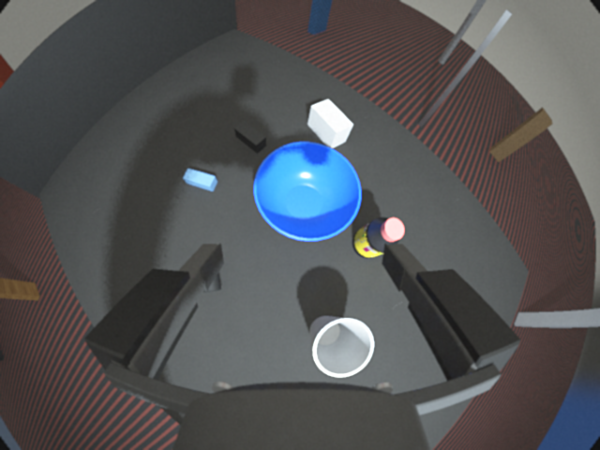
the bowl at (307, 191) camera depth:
0.40 m
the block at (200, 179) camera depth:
0.37 m
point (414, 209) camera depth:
0.42 m
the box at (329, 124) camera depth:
0.38 m
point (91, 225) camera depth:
0.35 m
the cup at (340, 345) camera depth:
0.32 m
